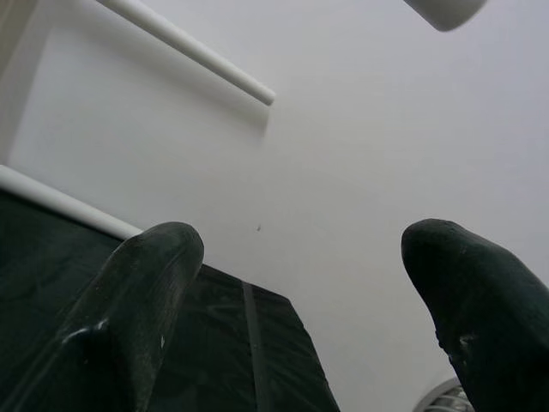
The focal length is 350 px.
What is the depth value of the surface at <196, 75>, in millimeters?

579 mm

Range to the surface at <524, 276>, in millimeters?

64 mm

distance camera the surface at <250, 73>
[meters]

0.585 m

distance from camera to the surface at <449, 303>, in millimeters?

76 mm

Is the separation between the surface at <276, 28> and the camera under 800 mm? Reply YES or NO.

YES

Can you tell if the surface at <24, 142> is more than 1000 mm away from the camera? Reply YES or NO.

NO

